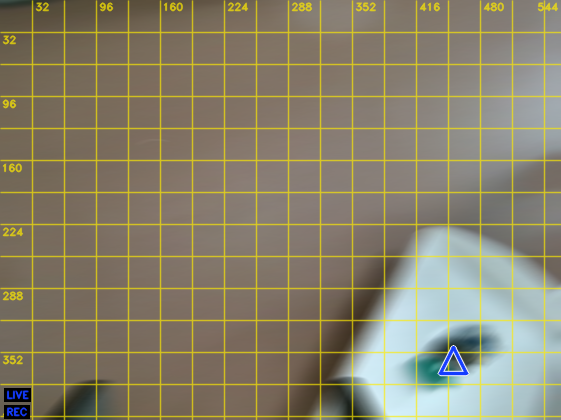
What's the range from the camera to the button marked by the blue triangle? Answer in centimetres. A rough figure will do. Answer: Approx. 46cm.
